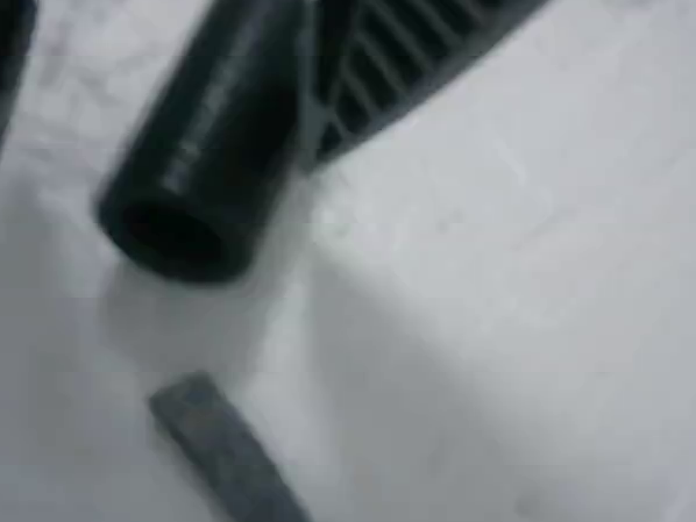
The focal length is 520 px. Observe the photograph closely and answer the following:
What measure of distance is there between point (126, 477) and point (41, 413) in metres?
0.032

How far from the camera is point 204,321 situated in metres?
0.147

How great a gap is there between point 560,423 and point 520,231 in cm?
6.5

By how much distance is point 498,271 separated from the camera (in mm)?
138

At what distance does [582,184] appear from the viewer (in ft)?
0.420

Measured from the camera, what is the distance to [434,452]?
164 millimetres

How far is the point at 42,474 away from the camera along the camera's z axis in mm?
164

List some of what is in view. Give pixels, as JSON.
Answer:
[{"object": "black sleeve", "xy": [204, 144]}]

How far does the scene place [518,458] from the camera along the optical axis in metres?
0.164

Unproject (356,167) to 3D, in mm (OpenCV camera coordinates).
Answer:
(2, -23, 129)

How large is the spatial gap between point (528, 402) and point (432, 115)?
90 millimetres

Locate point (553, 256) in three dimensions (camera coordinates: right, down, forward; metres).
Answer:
(0.054, -0.001, 0.135)

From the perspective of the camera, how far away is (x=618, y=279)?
0.137 metres

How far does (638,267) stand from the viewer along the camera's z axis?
136 mm
